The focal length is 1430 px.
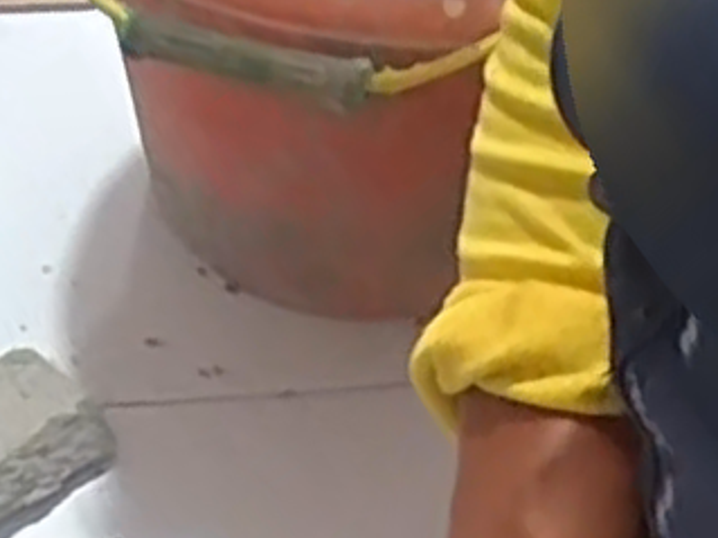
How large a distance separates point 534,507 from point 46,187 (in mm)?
392

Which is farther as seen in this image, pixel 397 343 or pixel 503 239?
pixel 397 343

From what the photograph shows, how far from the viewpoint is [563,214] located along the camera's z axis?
0.358m

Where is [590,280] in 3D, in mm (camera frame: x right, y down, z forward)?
(56, 3, 349)

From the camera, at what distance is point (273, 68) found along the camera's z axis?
1.390 ft

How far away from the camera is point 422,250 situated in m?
0.568

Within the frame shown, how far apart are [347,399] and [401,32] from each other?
0.611ft

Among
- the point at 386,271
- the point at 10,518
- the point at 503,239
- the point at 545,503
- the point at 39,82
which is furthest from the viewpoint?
the point at 39,82

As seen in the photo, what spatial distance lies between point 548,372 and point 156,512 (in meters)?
0.236

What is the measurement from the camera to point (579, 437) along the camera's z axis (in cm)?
33.6

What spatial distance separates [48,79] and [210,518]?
27.9cm

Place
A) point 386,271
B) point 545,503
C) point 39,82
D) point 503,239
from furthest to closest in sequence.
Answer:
point 39,82, point 386,271, point 503,239, point 545,503

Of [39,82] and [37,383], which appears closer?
[37,383]

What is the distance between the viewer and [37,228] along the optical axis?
0.638 meters

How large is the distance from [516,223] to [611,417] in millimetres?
58

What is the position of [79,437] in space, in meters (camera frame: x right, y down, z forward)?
(-0.105, 0.063, 0.533)

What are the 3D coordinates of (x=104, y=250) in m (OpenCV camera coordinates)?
(-0.112, -0.008, 0.627)

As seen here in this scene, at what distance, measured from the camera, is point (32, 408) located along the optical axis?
53.4 centimetres

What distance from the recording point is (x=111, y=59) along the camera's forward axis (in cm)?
72.7

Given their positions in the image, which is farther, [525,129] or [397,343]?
[397,343]

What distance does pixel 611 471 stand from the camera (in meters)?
0.331

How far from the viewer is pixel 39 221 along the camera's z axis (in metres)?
0.644

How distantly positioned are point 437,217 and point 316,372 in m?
0.083
